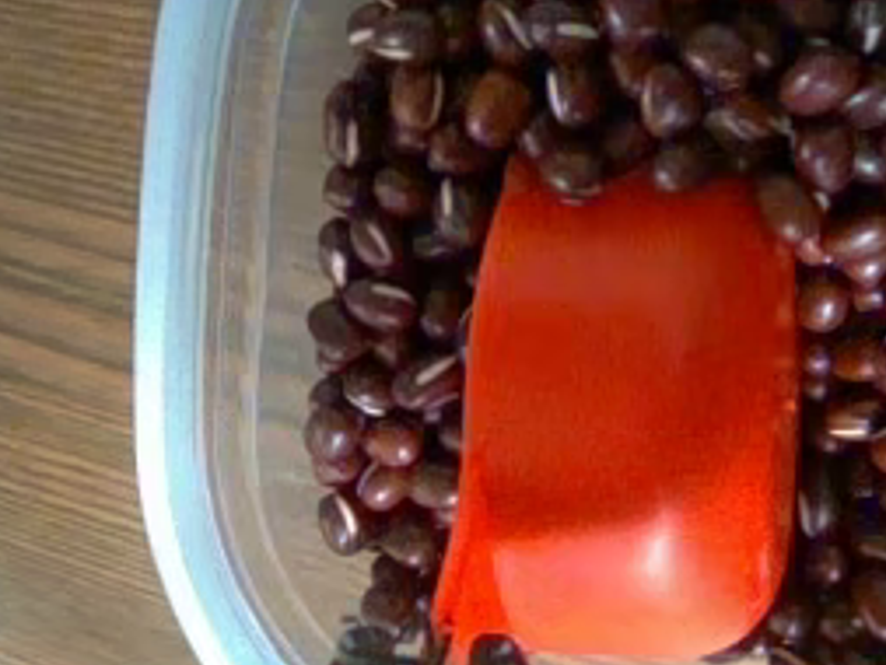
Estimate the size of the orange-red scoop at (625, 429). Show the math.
Actual size ≈ 4.7 cm
Edges: (604, 652), (649, 182)
Size in the image = √((649 - 604)² + (652 - 182)²) = 472 px
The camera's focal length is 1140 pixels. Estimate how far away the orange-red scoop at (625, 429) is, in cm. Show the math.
Distance = focal length × actual size / size in the image = 1140 × 4.7 / 472 = 11.4 cm
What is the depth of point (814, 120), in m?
0.112
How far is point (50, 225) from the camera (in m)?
0.211
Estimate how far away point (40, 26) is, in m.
0.204
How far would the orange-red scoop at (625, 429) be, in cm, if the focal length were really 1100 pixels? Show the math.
Distance = focal length × actual size / size in the image = 1100 × 4.7 / 472 = 11.0 cm
